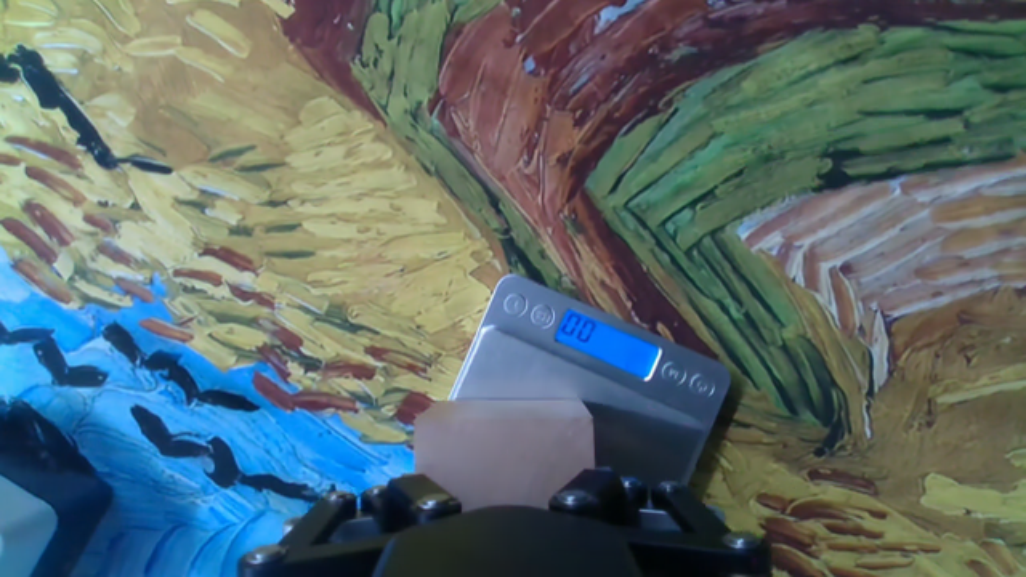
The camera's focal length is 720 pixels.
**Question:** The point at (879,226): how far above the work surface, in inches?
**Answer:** 0.0 in

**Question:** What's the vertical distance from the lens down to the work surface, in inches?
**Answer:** 12.3 in

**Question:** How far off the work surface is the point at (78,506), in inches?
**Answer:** 0.7 in

